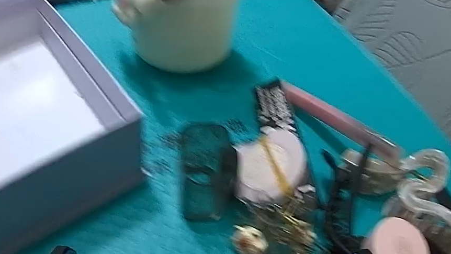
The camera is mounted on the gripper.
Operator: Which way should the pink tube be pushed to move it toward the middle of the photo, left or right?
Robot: Left
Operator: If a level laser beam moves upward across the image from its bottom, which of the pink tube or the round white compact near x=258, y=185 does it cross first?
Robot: The round white compact
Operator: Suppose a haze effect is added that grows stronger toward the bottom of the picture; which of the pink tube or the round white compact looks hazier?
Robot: The round white compact
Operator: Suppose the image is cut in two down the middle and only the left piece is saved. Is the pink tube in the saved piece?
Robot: No
